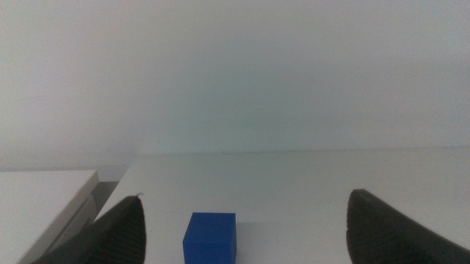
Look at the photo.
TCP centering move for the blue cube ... 2.9 cm to the left, 14.7 cm down.
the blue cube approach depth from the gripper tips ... 17.0 cm.
